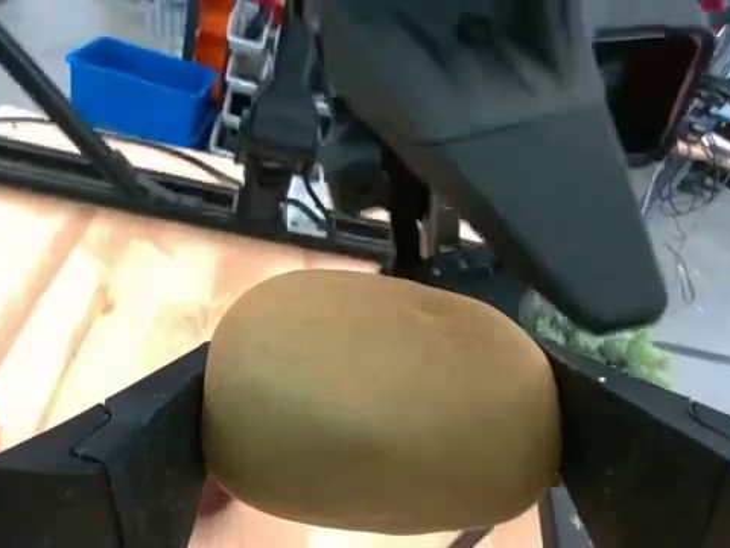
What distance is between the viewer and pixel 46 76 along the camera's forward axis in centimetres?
44.4

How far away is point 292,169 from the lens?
53.7 cm

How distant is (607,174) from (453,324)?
0.036 metres

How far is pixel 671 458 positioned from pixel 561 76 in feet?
0.203

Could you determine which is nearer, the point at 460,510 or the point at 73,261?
the point at 460,510

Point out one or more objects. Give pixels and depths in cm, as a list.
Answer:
- brownish-green oval toy fruit (379, 404): 8.3 cm

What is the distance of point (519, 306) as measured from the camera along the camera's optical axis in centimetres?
17.8

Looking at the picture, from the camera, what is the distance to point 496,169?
0.264 ft

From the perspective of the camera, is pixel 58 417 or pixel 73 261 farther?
pixel 73 261

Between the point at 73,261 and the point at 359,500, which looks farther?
the point at 73,261

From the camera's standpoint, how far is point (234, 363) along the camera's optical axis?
0.277 ft

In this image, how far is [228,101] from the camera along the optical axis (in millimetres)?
2153

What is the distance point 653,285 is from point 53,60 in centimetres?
319.4

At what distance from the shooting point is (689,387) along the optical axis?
2246 mm

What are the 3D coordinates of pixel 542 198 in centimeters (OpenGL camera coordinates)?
(2.8, 1.2, -7.9)

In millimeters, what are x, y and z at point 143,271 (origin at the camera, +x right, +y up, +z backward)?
(-218, 2, -463)

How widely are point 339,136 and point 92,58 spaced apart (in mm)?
2445

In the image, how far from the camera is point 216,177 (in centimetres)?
61.8
